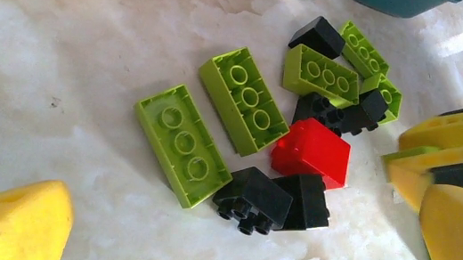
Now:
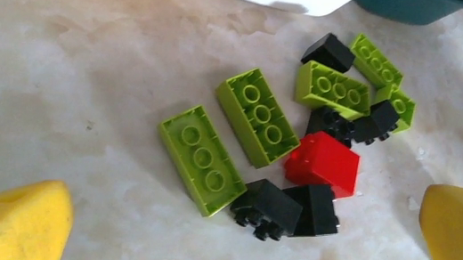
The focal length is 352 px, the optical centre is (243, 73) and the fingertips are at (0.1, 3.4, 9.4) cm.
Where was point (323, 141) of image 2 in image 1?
[314, 128]
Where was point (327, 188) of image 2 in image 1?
[317, 178]
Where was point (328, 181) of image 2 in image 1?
[318, 170]
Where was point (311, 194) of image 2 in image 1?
[301, 184]
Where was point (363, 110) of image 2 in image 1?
[352, 99]
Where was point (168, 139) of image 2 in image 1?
[147, 121]
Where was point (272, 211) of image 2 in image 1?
[261, 202]
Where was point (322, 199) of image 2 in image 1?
[313, 190]
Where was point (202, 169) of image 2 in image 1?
[183, 155]
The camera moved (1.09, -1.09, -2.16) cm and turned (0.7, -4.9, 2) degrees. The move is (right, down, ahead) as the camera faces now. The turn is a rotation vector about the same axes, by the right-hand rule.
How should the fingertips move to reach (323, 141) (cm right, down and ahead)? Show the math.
Match in image 1: (314, 128)
Lens distortion: small
Without the rotation = (314, 128) rotated by (-0.7, 4.9, -2) degrees = (348, 131)
Disparity in x = 348 - 323 = 25 px
Pixels from centre = 348 - 243 = 105 px
Depth = (focal length * move right - pixels from centre * move ahead) / disparity = (352 * 1.09 - 105 * (-2.16)) / 25 = (383.68 - (-226.8)) / 25 = 610.48 / 25 = 24.4 cm
Right of the camera = (x - centre x) * depth / focal length = (323 - 243) * 24.4 / 352 = 5.5 cm
Down from the camera = (y - centre y) * depth / focal length = (141 - 73) * 24.4 / 352 = 4.7 cm
From the fingertips = (right, down, depth) - fingertips = (5.5, 4.7, 24.4) - (0.1, 3.4, 9.4) = (5.4, 1.3, 15.0) cm
Between the fingers? no
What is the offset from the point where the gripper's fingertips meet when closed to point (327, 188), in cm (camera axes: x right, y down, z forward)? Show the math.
Match in image 1: (317, 178)
Lens distortion: small
Without the rotation = (317, 178) rotated by (-0.7, 4.9, -2) degrees = (353, 182)
Disparity in x = 353 - 327 = 26 px
Pixels from centre = 353 - 243 = 110 px
Depth = (focal length * move right - pixels from centre * move ahead) / disparity = (352 * 1.09 - 110 * (-2.16)) / 26 = (383.68 - (-237.6)) / 26 = 621.28 / 26 = 23.9 cm
Right of the camera = (x - centre x) * depth / focal length = (327 - 243) * 23.9 / 352 = 5.7 cm
Down from the camera = (y - centre y) * depth / focal length = (188 - 73) * 23.9 / 352 = 7.8 cm
From the fingertips = (right, down, depth) - fingertips = (5.7, 7.8, 23.9) - (0.1, 3.4, 9.4) = (5.6, 4.4, 14.5) cm
Between the fingers? no
